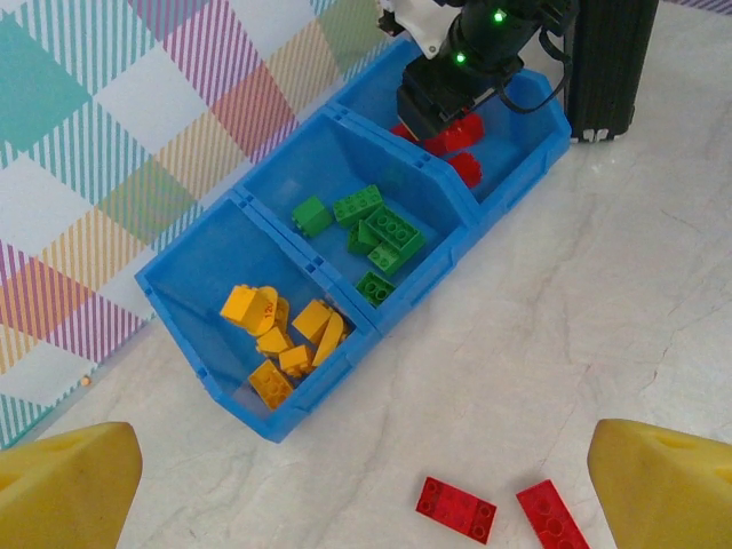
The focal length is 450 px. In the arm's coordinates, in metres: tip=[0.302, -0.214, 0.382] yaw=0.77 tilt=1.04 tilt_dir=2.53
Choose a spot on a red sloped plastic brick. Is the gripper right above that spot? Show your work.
Red sloped plastic brick: pixel (446, 503)
Spot straight below the gripper: (487, 527)
Gap right in the picture ≈ -0.032 m
Gap up in the picture ≈ 0.019 m
Picture right, in the arm's axes = (cos(yaw), sin(yaw)) = (cos(0.77), sin(0.77)) = (0.718, 0.696)
Picture up, in the arm's axes = (-sin(yaw), cos(yaw)) = (-0.696, 0.718)
Move = gap right * picture right + gap up * picture up = -0.032 * (0.718, 0.696) + 0.019 * (-0.696, 0.718) = (-0.036, -0.009) m
New position = tip + move = (0.302, -0.214) + (-0.036, -0.009) = (0.266, -0.223) m
Distance to move = sqrt((-0.036)^2 + (-0.009)^2) = 0.037 m
Lined up (within 0.02 m)? 0.037 >= 0.02, so no
